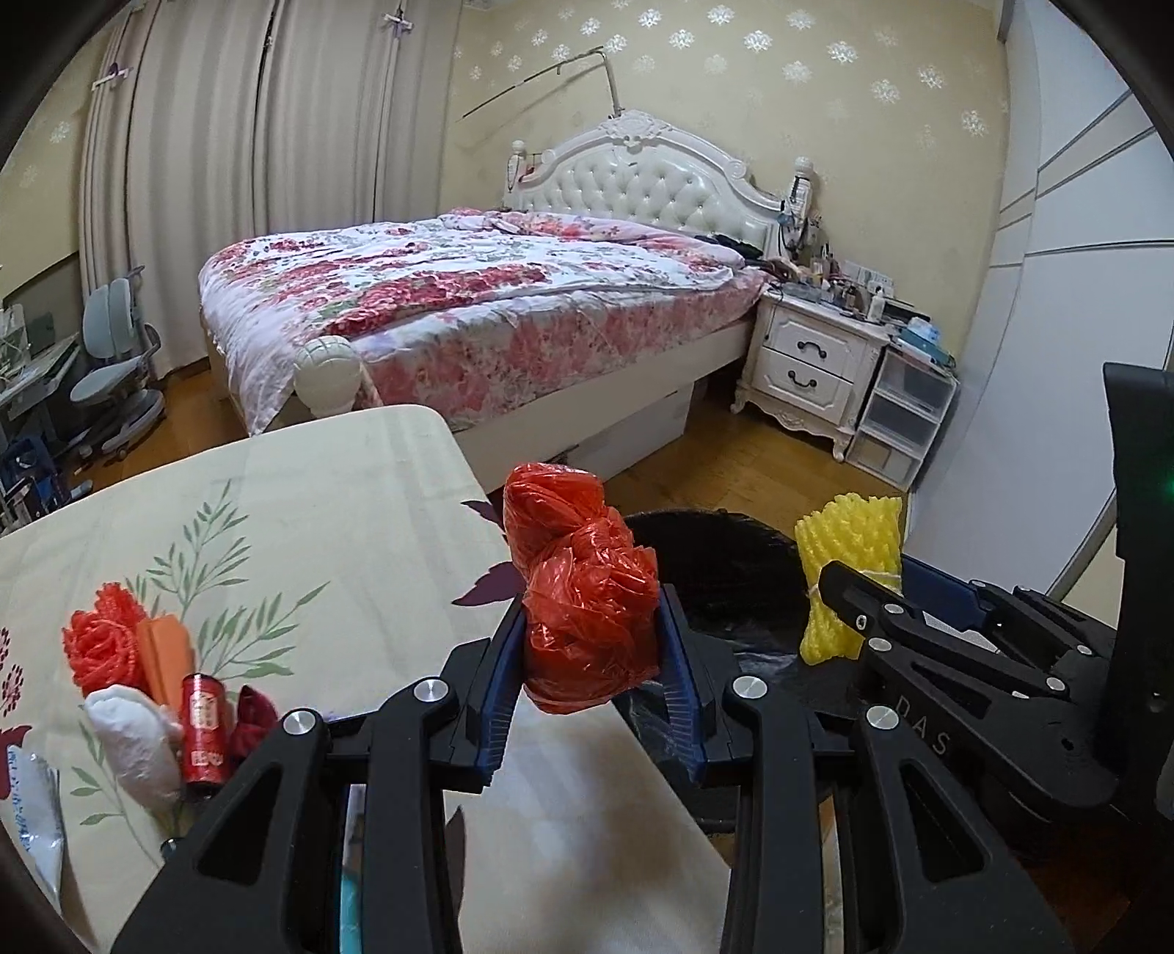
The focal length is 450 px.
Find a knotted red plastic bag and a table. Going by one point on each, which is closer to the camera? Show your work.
Knotted red plastic bag: pixel (582, 595), depth ≈ 10.2 cm
Table: pixel (307, 500), depth ≈ 25.3 cm
Comparison: 10.2 < 25.3
Closer to the camera: knotted red plastic bag
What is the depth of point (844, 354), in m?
1.445
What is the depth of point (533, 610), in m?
0.105
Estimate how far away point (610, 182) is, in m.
2.017
